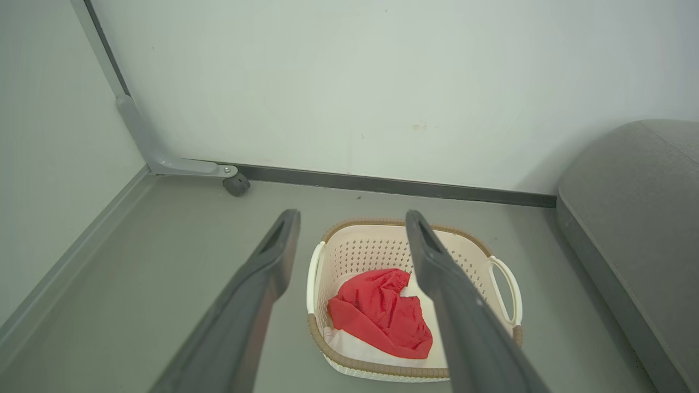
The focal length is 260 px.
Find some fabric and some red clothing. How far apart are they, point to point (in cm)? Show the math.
Fabric: pixel (627, 209), depth: about 46.9 cm
Red clothing: pixel (377, 315), depth: about 42.4 cm
Offset across the image: about 50.5 cm
Depth offset = 46.9 - 42.4 = 4.5 cm
Total distance = sqrt(offset across the image^2 + depth offset^2) = sqrt(50.5^2 + 4.5^2) = 50.7 cm
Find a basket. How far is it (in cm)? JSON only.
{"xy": [362, 246], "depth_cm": 49.9}
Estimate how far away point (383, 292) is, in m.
0.453
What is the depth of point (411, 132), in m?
0.613
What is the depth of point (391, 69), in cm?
51.7
